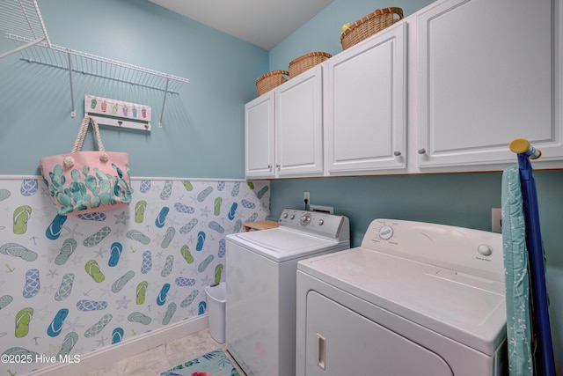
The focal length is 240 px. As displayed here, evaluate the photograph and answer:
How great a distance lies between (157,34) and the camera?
191 cm

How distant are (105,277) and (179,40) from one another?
6.42ft

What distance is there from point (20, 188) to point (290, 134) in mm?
1715

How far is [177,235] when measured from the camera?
2.01 metres

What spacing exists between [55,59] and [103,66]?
0.25 m

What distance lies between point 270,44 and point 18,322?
2.91 m

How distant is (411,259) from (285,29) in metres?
2.19

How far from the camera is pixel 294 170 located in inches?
68.9

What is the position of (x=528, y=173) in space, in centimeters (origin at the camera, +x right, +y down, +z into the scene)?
(64, -4, 62)

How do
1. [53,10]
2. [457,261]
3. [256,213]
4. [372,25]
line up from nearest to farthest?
1. [457,261]
2. [372,25]
3. [53,10]
4. [256,213]

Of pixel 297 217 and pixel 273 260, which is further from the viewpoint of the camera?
pixel 297 217

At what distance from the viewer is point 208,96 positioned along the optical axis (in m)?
2.18

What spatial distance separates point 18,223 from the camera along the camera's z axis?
142 cm

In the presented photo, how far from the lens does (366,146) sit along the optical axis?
4.26ft

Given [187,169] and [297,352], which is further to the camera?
[187,169]

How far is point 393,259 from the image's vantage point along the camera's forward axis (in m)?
1.25

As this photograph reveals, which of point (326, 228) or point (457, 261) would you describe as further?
point (326, 228)

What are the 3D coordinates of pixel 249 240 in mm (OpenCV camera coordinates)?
(-221, 364, 1646)

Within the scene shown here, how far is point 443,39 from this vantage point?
1.01 m

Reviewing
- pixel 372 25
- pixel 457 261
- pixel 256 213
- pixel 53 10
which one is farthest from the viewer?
pixel 256 213

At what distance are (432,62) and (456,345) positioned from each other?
3.51 ft

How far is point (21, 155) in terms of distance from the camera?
1.45 meters

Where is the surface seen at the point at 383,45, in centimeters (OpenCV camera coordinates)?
(52, -72, 121)
